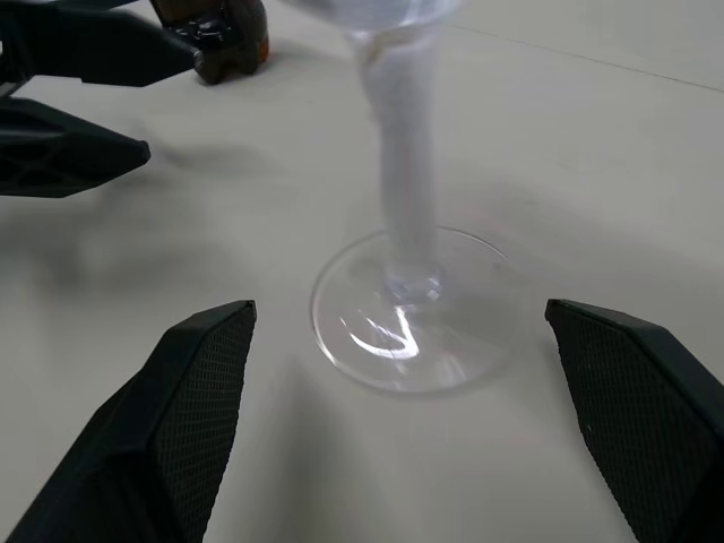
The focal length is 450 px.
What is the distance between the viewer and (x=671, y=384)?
0.064 m

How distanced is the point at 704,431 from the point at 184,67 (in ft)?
0.637

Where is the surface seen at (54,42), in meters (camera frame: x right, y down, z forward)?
(-0.115, -0.088, 0.168)

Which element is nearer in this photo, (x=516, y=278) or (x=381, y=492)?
(x=381, y=492)

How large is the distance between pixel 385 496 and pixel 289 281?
77 millimetres

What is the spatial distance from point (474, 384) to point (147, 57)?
17.0 cm

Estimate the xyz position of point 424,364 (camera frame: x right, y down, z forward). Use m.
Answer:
(0.019, 0.026, 0.123)

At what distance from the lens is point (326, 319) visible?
139 mm

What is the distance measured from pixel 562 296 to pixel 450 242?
0.039 meters

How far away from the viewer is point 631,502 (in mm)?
71

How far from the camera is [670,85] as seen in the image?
210mm

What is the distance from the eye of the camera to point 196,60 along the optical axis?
0.574 ft

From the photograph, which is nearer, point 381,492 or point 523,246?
point 381,492

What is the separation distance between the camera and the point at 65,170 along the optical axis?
0.129 meters

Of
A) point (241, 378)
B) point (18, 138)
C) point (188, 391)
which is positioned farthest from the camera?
point (18, 138)

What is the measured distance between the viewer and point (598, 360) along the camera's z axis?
0.081 m

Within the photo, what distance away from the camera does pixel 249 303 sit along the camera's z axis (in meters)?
0.101
